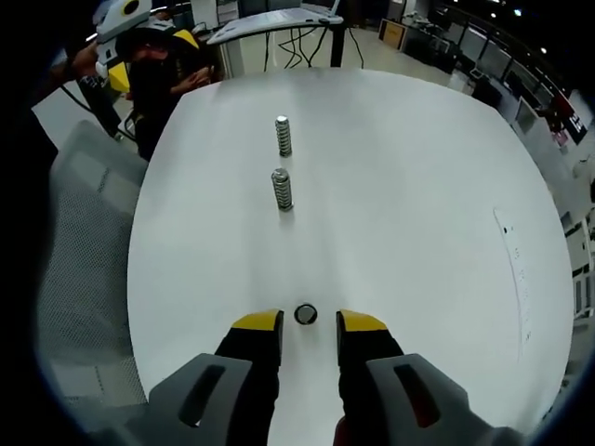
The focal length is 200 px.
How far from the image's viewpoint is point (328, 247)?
197 mm

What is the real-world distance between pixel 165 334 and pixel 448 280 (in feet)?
1.078

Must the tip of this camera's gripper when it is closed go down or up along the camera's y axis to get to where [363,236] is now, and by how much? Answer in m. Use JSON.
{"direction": "up", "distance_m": 0.052}

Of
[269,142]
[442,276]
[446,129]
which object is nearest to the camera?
[442,276]

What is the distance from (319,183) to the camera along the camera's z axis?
0.228 metres

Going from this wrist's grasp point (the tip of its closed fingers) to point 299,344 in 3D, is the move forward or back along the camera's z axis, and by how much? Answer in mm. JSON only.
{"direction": "forward", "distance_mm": 34}

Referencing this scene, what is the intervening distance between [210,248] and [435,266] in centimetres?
25.3

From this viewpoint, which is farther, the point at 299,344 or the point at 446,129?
the point at 446,129

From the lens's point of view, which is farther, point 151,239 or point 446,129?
point 446,129

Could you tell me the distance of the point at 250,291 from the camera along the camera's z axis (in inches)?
7.04

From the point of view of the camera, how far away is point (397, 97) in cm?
32.7

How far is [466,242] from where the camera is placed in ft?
0.651

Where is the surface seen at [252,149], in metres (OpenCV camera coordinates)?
(-0.073, -0.108, 0.251)

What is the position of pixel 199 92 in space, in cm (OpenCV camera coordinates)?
(-25.5, -32.6, 34.2)

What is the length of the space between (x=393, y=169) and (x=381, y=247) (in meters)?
0.115

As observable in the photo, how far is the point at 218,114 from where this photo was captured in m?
0.292

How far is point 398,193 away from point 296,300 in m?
0.173

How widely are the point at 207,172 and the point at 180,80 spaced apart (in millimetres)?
892

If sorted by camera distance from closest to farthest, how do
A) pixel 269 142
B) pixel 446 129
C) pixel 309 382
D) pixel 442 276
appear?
pixel 309 382, pixel 442 276, pixel 269 142, pixel 446 129

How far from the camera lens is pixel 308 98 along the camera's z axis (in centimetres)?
30.6

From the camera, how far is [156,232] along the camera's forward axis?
20.2 cm

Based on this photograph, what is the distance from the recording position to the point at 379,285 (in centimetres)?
18.1

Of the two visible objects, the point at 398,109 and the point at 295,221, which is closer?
the point at 295,221

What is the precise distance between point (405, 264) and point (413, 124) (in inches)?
10.37

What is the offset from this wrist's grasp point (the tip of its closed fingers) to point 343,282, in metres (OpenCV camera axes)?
(0.033, -0.008, 0.057)

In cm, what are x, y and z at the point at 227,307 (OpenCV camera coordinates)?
(-7.6, 7.8, 17.2)

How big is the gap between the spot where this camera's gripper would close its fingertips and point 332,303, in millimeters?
55
